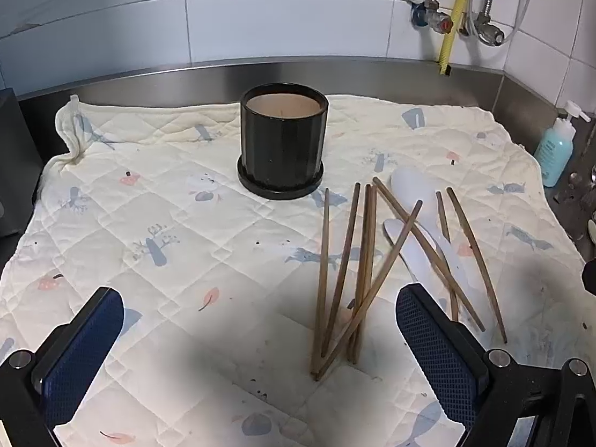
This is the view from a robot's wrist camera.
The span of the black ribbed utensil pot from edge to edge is 9.7 centimetres.
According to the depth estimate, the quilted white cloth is 34.5 centimetres from the camera.
